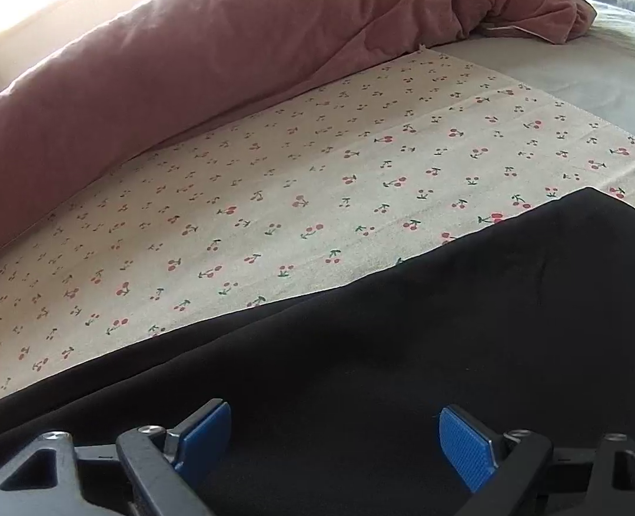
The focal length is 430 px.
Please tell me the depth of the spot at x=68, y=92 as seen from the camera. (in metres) I'd say 0.425 metres.
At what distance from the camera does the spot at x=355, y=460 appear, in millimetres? 167 millimetres, roughly.
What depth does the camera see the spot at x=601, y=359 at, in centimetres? Close to 16.5 centimetres.
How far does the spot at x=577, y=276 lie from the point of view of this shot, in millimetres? About 203 millimetres.
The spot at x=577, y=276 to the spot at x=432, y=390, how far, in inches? They're about 4.0 inches apart.
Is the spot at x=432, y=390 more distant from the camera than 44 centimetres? No
